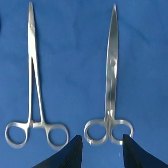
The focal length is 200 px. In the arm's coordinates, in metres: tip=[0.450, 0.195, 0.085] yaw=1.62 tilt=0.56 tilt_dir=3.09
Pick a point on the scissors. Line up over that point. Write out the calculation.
Scissors: at (111, 66)
Spot straight below the gripper: (99, 113)
Offset right in the image ≈ 0.011 m
Offset up in the image ≈ 0.048 m
Image right, in the arm's axes = (cos(yaw), sin(yaw)) = (cos(1.62), sin(1.62)) = (-0.049, 0.999)
Image up, in the arm's axes = (-sin(yaw), cos(yaw)) = (-0.999, -0.049)
Move = offset right × image right + offset up × image up = 0.011 × (-0.049, 0.999) + 0.048 × (-0.999, -0.049) = (-0.048, 0.009) m
Goal = tip + move = (0.450, 0.195) + (-0.048, 0.009) = (0.402, 0.204) m
Distance to move = √((-0.048)² + 0.009²) = 0.049 m
Lined up already (within 0.02 m)? 0.049 ≥ 0.02, so no
